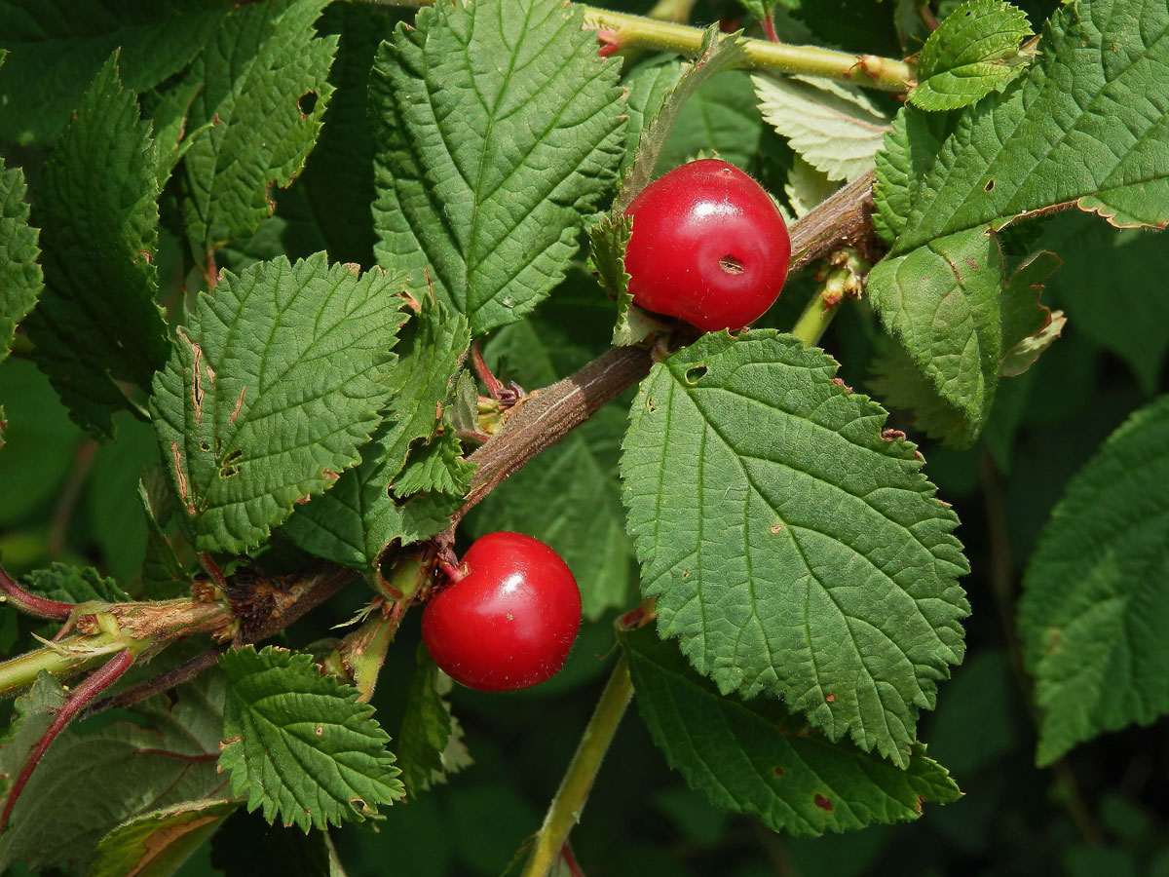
The brown branch at 636,362 is at a depth of 132 mm.
The camera is separated from the ripe red cherry at 706,247 by 122 mm.
The distance from the camera to the green leaf at 793,538 is 123 mm.
